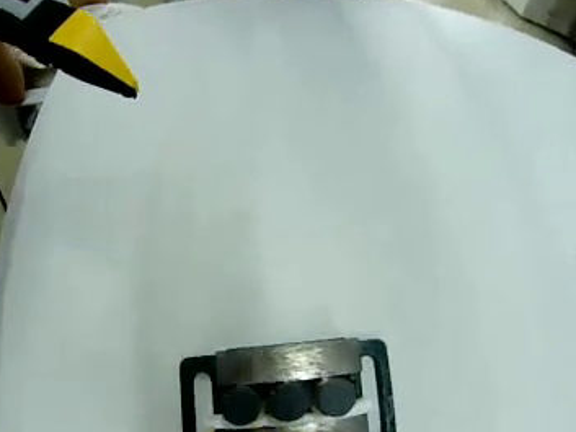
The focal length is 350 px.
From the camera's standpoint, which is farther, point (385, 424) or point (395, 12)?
point (395, 12)

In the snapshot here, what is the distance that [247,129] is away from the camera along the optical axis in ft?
1.009

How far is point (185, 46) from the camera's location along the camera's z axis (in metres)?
0.378

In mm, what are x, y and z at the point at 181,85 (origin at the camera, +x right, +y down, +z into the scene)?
(-106, -142, 339)

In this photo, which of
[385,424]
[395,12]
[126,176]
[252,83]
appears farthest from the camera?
[395,12]

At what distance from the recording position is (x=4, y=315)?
0.208m

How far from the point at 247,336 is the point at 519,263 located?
246mm

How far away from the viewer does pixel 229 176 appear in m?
0.281

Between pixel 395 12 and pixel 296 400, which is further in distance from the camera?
pixel 395 12

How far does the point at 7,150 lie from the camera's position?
1202 millimetres

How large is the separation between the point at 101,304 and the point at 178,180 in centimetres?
11.9

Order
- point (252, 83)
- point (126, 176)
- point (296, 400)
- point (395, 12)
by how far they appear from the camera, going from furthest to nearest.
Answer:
1. point (395, 12)
2. point (252, 83)
3. point (126, 176)
4. point (296, 400)

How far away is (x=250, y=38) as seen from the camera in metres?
0.387

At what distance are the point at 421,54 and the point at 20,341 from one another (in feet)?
1.750

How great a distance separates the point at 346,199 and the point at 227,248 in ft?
0.334

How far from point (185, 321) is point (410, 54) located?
403mm

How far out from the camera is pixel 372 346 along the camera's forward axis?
215 mm

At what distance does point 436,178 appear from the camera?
0.294 metres

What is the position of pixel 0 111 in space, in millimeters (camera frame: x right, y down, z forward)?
(-705, -312, 635)

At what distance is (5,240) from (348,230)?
30.5 centimetres

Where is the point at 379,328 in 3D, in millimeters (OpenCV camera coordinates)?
(66, 75, 227)

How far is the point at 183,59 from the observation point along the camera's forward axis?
363mm

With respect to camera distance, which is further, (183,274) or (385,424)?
(183,274)
